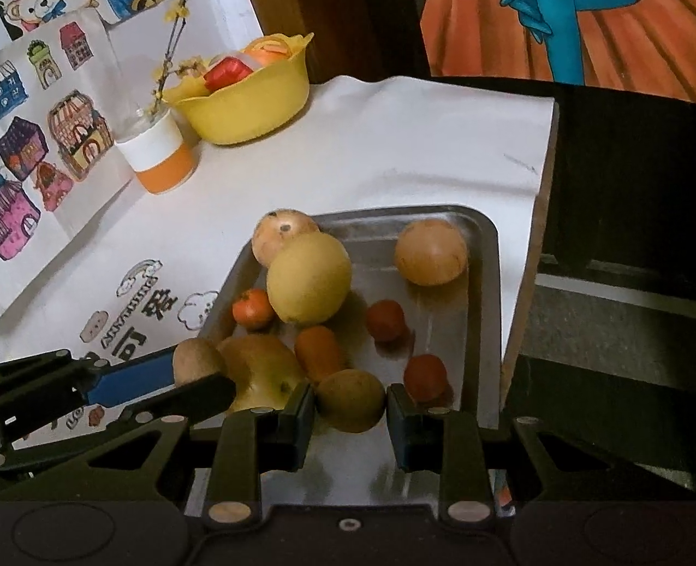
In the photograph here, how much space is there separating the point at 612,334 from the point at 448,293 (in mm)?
828

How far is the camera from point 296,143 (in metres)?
0.48

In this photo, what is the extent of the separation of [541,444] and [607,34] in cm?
75.8

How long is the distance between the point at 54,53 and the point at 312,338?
1.554 ft

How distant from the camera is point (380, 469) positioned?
0.643 ft

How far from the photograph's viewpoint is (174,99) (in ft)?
1.53

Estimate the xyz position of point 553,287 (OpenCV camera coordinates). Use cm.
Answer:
(53.9, 0.9, 97.8)

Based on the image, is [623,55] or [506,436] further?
[623,55]

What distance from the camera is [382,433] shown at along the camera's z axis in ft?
0.69

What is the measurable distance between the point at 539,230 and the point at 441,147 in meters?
0.15

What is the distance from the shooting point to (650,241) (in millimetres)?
769

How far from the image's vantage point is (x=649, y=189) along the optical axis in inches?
26.89

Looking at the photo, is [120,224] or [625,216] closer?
[120,224]

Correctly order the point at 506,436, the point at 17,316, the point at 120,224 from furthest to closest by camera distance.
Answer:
the point at 120,224 > the point at 17,316 > the point at 506,436

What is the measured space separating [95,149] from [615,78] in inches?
33.23

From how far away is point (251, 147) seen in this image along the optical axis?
0.51m

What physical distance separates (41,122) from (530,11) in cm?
75.7

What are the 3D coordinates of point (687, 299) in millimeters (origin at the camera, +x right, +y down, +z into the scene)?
(905, 35, 810)

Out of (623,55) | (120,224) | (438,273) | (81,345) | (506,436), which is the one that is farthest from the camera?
(623,55)

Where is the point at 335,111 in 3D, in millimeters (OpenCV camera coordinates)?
(-17, -229, 513)

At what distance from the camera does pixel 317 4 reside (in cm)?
54.2

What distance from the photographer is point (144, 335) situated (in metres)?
0.32

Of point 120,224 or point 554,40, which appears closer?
point 120,224
